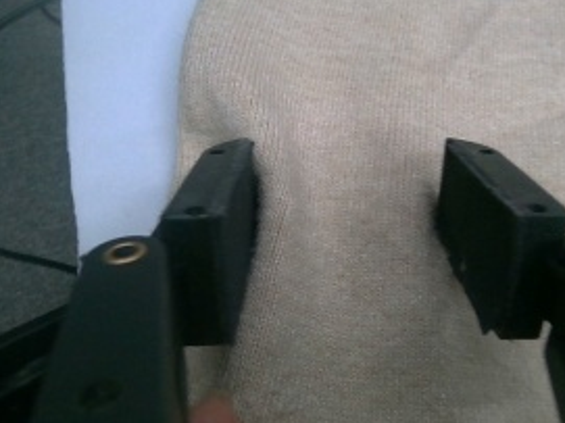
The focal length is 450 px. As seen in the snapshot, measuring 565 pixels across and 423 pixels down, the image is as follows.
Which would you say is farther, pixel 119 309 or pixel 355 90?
pixel 355 90

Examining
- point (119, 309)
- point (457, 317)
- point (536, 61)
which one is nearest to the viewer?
point (119, 309)

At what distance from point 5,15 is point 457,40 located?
1.17 metres

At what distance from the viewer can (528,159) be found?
116 millimetres

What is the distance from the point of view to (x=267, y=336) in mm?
100

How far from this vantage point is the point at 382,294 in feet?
0.34

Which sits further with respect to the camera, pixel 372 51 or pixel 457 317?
pixel 372 51

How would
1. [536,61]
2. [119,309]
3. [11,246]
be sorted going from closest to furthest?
1. [119,309]
2. [536,61]
3. [11,246]

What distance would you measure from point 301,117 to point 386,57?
0.03 meters

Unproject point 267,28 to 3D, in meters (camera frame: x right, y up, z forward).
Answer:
(-0.004, 0.056, 0.138)

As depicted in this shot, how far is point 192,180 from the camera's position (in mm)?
92

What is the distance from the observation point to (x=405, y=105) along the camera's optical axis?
0.406ft

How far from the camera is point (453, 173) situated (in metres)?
0.10

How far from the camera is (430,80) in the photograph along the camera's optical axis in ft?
0.41

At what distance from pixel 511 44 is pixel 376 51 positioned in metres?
0.04

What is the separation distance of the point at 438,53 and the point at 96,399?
123mm

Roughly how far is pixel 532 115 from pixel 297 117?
2.60 inches

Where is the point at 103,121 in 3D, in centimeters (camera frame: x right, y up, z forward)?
(-5.0, 2.5, 13.3)

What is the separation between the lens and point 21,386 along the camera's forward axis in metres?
0.07

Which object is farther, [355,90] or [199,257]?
[355,90]

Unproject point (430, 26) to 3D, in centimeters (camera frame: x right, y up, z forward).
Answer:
(4.6, 5.8, 13.5)

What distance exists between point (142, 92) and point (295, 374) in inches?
3.58

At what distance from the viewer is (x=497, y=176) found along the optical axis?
0.08m
